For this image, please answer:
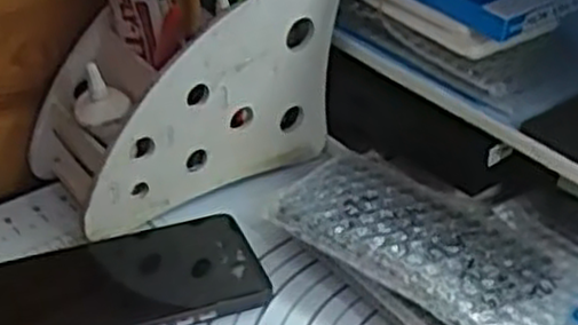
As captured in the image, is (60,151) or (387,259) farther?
(60,151)

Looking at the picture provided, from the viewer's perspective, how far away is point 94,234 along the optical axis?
0.514m

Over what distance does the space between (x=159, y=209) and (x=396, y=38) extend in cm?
18.0

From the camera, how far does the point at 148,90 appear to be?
0.482m

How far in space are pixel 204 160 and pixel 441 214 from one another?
0.149 metres

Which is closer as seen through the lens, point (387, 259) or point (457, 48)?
point (387, 259)

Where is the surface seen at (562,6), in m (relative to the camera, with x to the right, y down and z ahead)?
(0.159, -0.091, 0.521)

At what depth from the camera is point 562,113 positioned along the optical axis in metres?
0.496

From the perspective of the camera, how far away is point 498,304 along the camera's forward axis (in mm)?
442

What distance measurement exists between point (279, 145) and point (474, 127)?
5.06 inches

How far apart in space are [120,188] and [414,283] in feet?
0.593

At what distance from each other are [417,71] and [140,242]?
0.650 feet

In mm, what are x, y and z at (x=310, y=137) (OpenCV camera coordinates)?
(14, -16, 586)

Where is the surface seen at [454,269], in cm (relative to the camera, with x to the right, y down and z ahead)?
(8.7, 5.6, 46.0)

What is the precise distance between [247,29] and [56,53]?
12.0cm

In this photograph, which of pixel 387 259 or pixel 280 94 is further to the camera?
pixel 280 94

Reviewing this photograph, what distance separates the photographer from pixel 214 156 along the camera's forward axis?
0.547 meters

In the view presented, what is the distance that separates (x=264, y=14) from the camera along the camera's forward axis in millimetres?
500

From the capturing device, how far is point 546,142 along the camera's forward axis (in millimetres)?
473

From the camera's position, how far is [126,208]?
0.523 meters

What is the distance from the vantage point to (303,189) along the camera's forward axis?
20.03 inches
